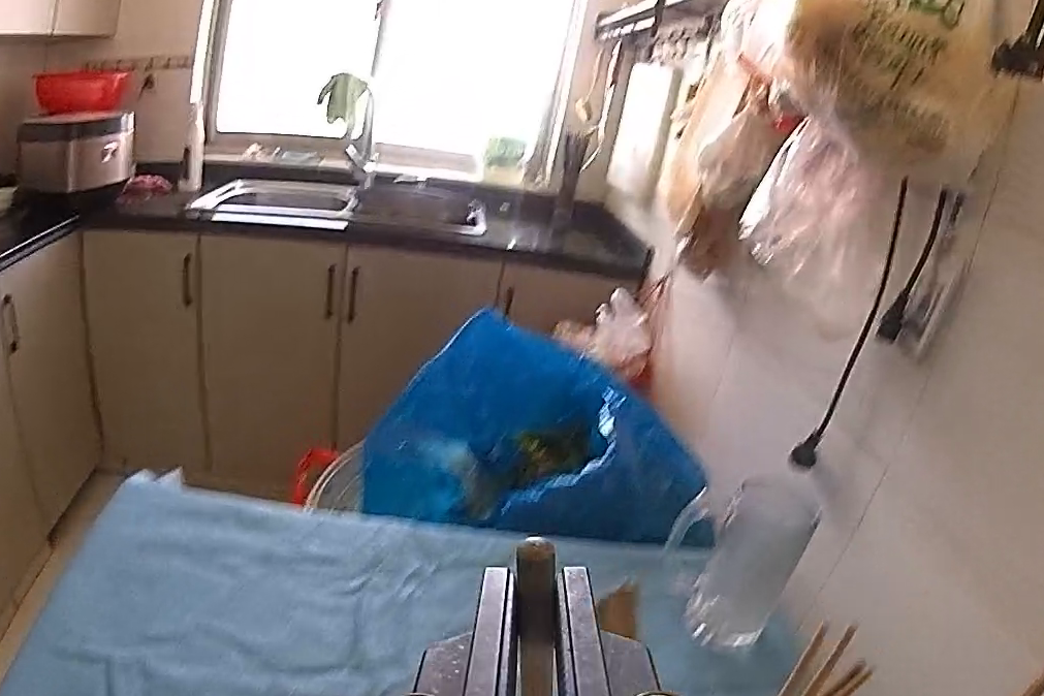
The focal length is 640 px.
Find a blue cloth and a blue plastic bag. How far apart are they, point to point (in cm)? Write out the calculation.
Blue cloth: at (207, 619), depth ≈ 46.3 cm
Blue plastic bag: at (441, 455), depth ≈ 84.0 cm
Offset in the image plane ≈ 19.2 cm
Depth offset = 84.0 − 46.3 = 37.7 cm
Distance = √(offset in the image plane² + depth offset²) = √(19.2² + 37.7²) = 42.3 cm
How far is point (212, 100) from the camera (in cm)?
168.0
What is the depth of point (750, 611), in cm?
54.8
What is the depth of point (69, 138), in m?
1.079
